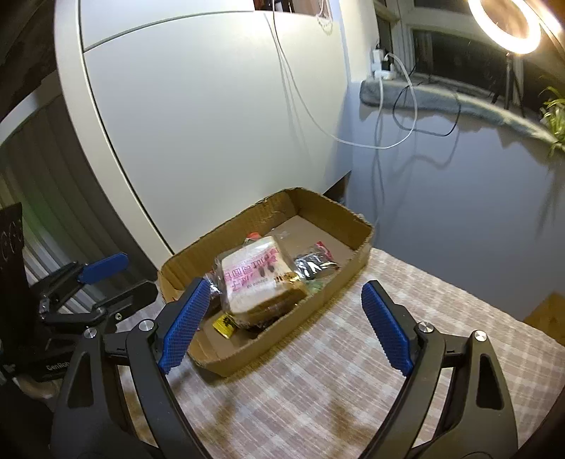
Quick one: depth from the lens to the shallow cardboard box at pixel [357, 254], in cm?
~23.7 cm
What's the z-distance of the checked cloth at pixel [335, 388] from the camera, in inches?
~7.0 in
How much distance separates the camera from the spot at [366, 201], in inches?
~30.6 in
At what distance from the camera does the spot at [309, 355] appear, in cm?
~21.3 cm
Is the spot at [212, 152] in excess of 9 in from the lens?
yes
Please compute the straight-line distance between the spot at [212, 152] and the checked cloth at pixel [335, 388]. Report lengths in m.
~0.386 m
